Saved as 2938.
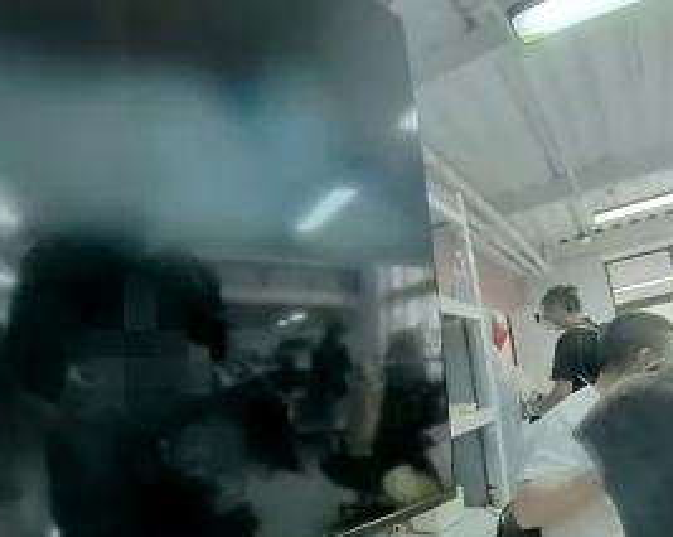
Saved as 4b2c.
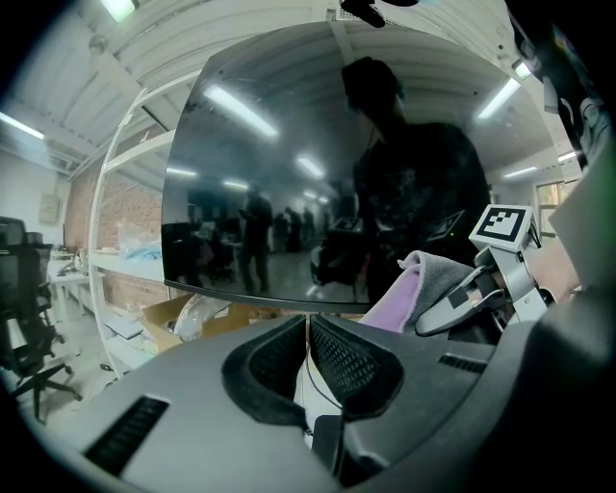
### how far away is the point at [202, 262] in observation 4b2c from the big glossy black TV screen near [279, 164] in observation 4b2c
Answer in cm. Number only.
20.5

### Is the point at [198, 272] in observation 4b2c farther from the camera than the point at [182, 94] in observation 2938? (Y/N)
N

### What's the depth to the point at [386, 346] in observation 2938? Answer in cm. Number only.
40.6

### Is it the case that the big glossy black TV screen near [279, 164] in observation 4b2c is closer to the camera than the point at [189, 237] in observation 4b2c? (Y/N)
Y

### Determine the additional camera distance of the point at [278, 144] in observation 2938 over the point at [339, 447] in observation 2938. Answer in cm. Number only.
5.4

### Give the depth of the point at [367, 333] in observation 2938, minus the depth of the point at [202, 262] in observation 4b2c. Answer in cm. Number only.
17.6

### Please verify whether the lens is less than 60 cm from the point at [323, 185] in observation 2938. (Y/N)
Y

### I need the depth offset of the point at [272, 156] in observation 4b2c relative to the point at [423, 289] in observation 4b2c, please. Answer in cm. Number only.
5.8

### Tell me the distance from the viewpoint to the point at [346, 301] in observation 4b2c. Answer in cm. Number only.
19.0

